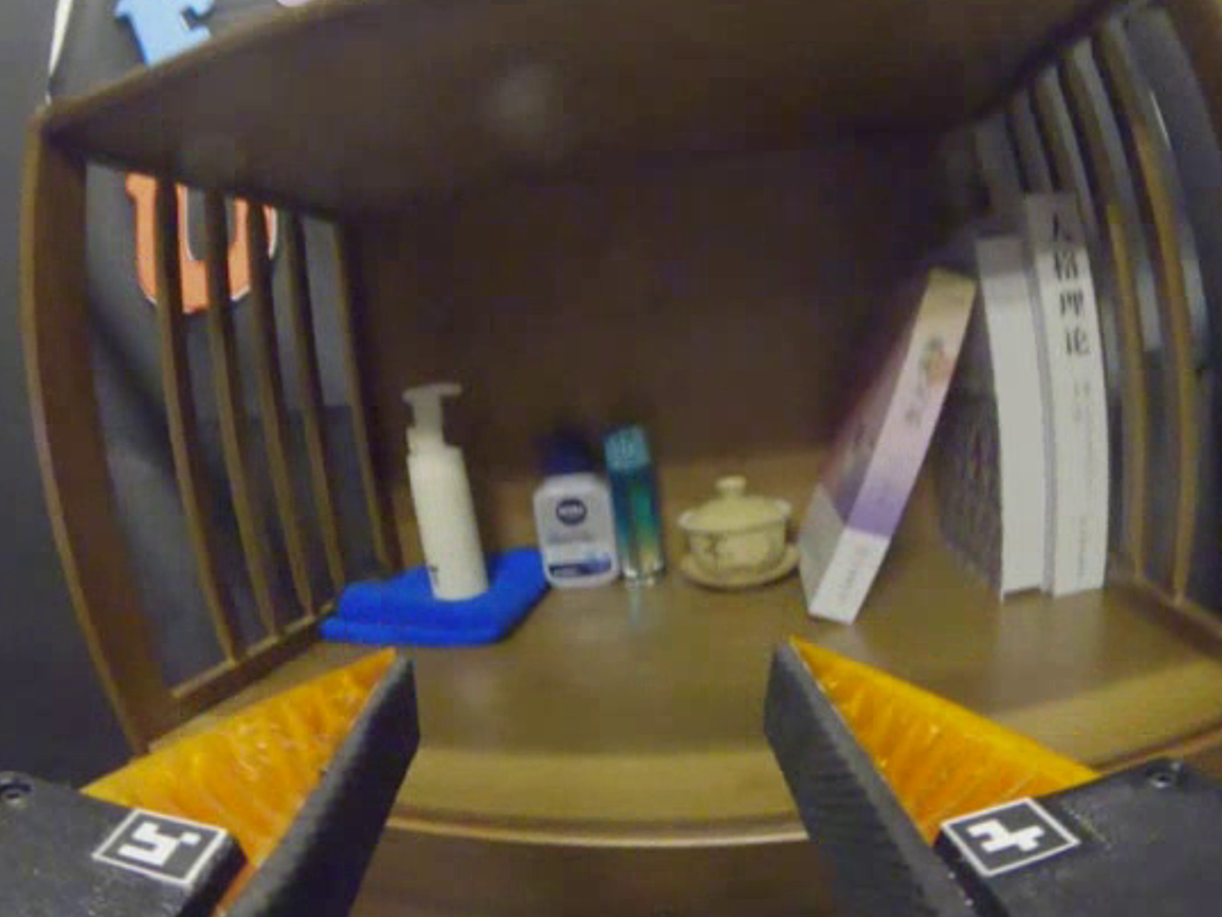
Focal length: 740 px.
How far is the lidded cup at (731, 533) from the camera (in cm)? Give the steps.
Physical span ~ 7.9 cm
Edge pixels: (675, 533), (789, 533)
Span in the image = 789 - 675 = 114 px
Depth = focal length * physical span / span in the image = 740 * 7.9 / 114 = 51.3 cm
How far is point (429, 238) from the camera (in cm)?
60.6
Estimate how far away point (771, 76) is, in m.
0.386
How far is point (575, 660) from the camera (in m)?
0.398
